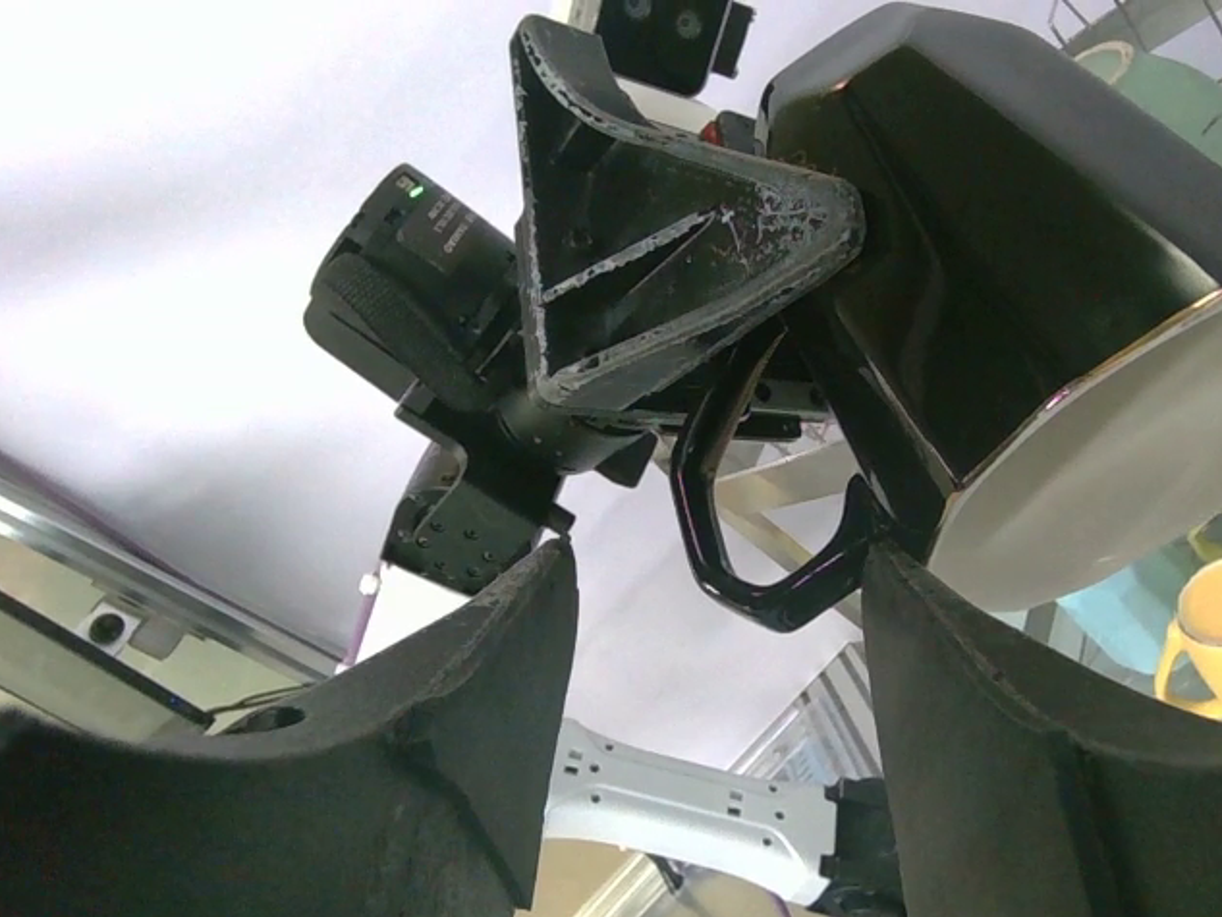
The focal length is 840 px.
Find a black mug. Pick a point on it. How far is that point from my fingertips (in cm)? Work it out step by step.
Where the fingertips would meet: at (717, 558), depth ≈ 14.9 cm
Black mug: at (1085, 338), depth ≈ 11.3 cm
Ahead = object depth − fingertip depth = 11.3 − 14.9 = -3.6 cm
Right of the fingertips ≈ 5.1 cm
Down from the fingertips ≈ -3.4 cm
Distance = √(ahead² + right² + down²) = √((-3.6)² + 5.1² + (-3.4)²) = 7.1 cm
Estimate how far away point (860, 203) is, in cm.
14.1
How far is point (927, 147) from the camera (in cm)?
13.6
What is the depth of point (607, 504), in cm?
75.9
